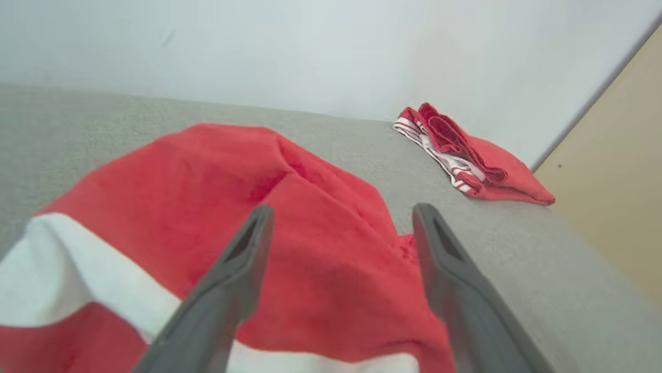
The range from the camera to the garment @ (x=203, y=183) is 14.9 centimetres.
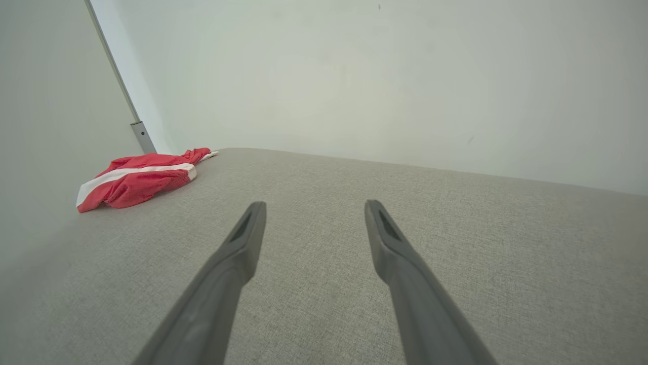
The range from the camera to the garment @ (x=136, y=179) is 37.2 centimetres.
